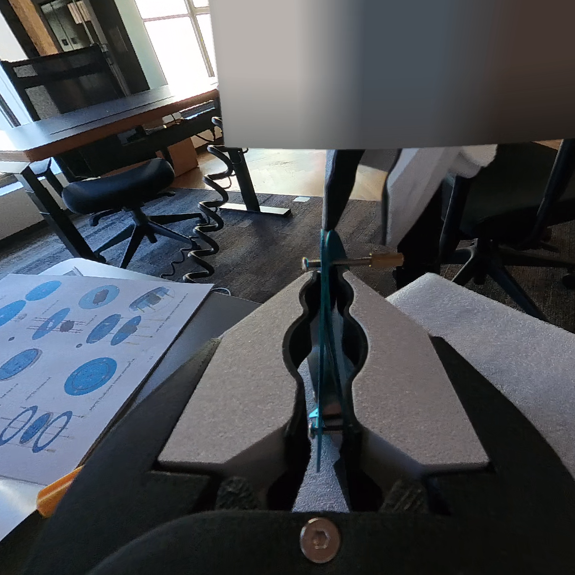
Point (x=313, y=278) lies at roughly 12.6 cm from the camera.
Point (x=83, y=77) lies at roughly 192.0 cm from the camera.
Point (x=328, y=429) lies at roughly 14.1 cm from the camera.
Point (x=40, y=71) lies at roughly 185.9 cm from the camera.
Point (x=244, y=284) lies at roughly 167.3 cm from the camera.
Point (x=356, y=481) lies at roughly 16.5 cm from the camera.
